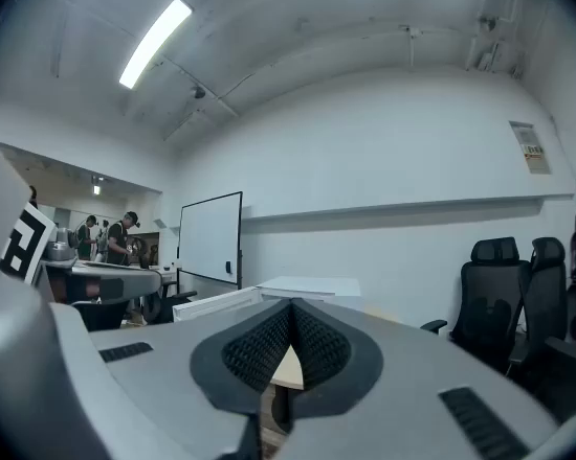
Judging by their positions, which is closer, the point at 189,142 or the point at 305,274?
the point at 305,274

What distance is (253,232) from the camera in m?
1.739

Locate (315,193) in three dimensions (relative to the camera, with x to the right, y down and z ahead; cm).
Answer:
(23.1, -30.4, 128.9)

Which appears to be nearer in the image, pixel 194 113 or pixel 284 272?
pixel 284 272

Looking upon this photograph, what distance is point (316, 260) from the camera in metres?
1.359

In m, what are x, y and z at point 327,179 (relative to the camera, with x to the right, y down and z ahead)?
(0.325, -0.425, 1.254)

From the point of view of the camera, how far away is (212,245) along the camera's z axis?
1620 millimetres

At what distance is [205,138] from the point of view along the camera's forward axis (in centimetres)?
234.2

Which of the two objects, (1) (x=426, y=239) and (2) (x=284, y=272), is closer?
(1) (x=426, y=239)

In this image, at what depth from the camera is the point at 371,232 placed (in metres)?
1.157

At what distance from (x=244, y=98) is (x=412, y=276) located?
2.722 metres

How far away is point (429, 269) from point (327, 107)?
1.743 meters

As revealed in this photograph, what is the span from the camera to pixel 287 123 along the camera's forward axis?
1530mm

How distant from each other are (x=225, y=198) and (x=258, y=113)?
1.252 metres

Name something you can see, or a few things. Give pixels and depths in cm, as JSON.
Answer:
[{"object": "microwave", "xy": [307, 288], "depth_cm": 63.4}]

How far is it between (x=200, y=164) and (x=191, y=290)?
1.937 metres

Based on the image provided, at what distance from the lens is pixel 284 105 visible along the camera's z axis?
1.602 m

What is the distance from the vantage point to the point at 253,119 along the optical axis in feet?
5.950
